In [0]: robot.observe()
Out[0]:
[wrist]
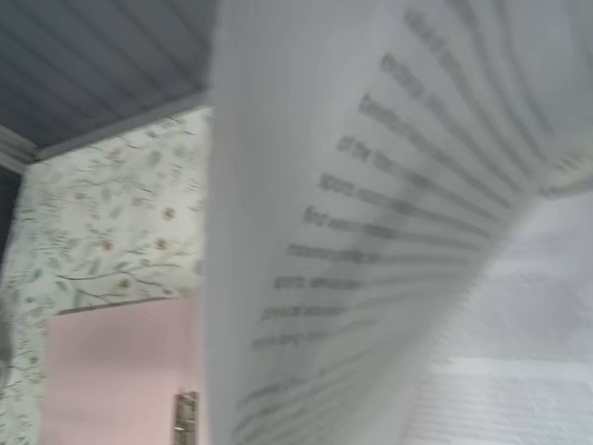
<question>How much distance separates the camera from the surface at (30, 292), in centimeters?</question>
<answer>Roughly 61.1 cm from the viewpoint.</answer>
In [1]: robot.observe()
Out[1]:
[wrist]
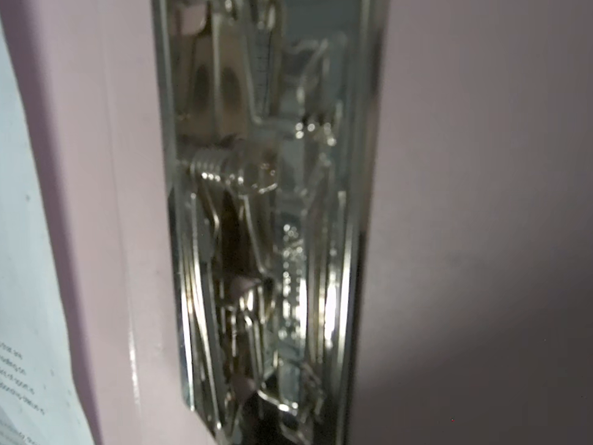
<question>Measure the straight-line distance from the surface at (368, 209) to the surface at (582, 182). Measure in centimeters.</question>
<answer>Just about 2.5 cm.</answer>
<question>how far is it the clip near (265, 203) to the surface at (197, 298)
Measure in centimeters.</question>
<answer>About 2.2 cm.</answer>
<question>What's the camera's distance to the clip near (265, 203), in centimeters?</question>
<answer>Roughly 7.2 cm.</answer>
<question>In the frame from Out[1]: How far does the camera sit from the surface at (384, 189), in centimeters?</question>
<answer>Its depth is about 6.4 cm.</answer>
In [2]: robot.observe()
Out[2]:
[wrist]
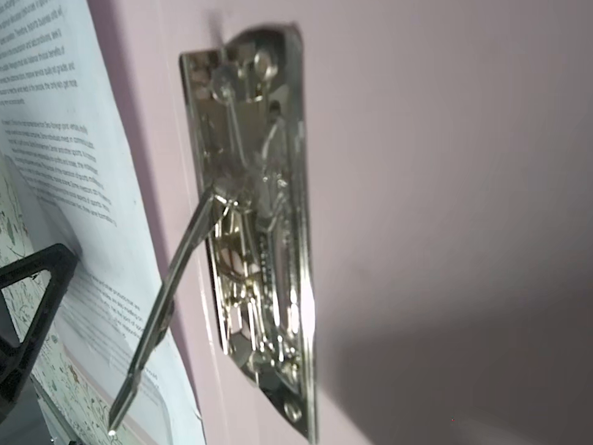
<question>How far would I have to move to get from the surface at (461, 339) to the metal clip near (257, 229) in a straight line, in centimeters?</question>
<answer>approx 5.1 cm</answer>
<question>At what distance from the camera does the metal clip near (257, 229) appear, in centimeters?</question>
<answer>The camera is 10.5 cm from the metal clip near (257, 229).</answer>
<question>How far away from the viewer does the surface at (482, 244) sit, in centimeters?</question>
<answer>7.0 cm.</answer>
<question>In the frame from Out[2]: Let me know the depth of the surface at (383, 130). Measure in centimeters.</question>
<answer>The surface at (383, 130) sits about 7.1 cm away.</answer>
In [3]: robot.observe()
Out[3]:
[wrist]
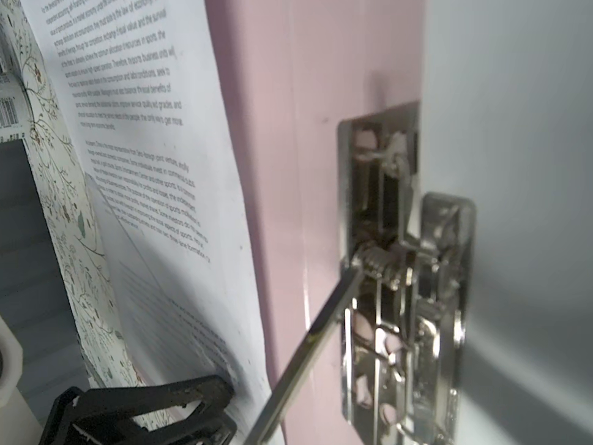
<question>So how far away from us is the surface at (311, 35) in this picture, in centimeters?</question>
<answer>About 10.0 cm.</answer>
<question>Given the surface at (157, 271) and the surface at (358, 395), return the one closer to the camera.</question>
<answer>Should be the surface at (358, 395).</answer>
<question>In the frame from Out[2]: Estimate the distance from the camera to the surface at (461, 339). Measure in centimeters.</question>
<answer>I'd say 8.0 cm.</answer>
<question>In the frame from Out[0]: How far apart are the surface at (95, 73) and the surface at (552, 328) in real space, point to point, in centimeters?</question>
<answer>About 60.7 cm, straight-line.</answer>
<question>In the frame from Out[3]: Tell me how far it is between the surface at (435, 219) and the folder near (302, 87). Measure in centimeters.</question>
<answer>Estimated: 4.4 cm.</answer>
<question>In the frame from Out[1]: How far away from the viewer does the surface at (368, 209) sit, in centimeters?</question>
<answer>6.6 cm from the camera.</answer>
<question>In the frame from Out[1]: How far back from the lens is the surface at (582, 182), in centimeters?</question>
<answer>Close to 5.5 cm.</answer>
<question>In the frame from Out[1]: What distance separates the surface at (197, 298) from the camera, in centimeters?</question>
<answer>It's 7.7 cm away.</answer>
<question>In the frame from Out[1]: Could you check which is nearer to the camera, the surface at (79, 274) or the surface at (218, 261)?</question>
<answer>the surface at (218, 261)</answer>
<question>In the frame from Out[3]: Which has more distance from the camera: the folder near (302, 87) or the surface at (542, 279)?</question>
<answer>The folder near (302, 87).</answer>
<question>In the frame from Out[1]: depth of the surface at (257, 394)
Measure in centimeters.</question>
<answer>It's 8.3 cm away.</answer>
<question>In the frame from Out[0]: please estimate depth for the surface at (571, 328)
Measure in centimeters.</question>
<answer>Looks like 31.8 cm.</answer>
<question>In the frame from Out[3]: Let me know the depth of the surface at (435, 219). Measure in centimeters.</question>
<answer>It's 8.8 cm away.</answer>
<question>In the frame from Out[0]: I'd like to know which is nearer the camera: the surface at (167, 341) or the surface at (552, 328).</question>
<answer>The surface at (552, 328) is in front.</answer>
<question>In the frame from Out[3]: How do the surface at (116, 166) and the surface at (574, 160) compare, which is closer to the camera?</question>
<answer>The surface at (574, 160).</answer>
